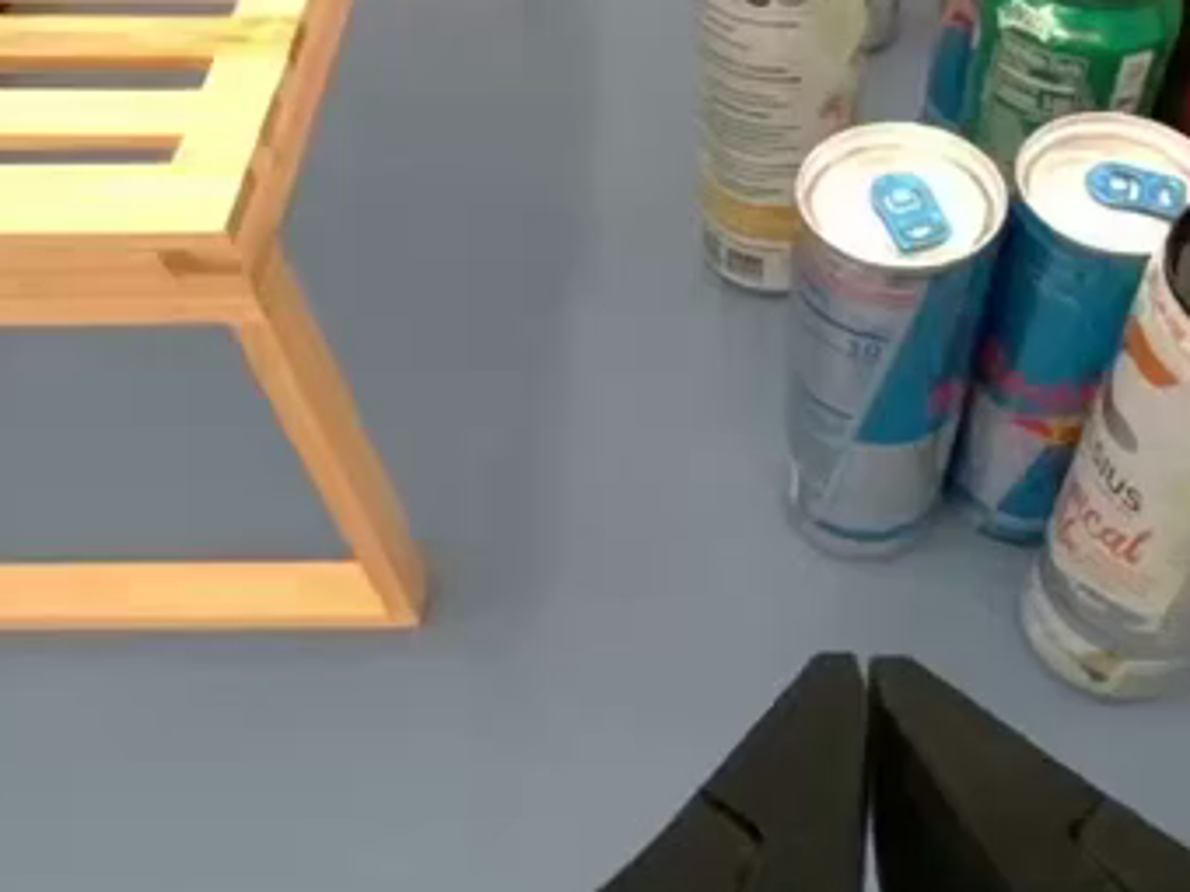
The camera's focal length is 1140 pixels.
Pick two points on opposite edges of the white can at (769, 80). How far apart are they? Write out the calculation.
True size ≈ 5.1 cm
Edges: (701, 80), (859, 80)
Size in pixels = 859 - 701 = 158 px
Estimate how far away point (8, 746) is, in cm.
32.8
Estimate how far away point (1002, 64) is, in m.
0.373
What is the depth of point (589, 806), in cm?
32.1
